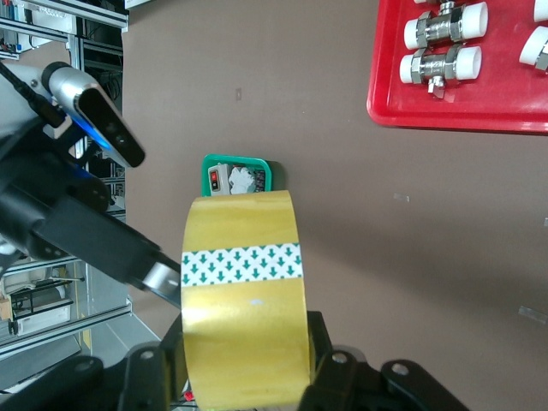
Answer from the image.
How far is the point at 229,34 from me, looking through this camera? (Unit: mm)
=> About 825 mm
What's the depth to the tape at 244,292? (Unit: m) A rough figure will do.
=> About 0.14 m
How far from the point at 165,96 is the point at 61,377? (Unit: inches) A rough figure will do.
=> About 43 in
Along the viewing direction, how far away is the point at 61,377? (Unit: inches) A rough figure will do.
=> About 4 in
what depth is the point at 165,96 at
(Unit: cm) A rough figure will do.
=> About 107 cm
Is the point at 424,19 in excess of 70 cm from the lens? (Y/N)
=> N
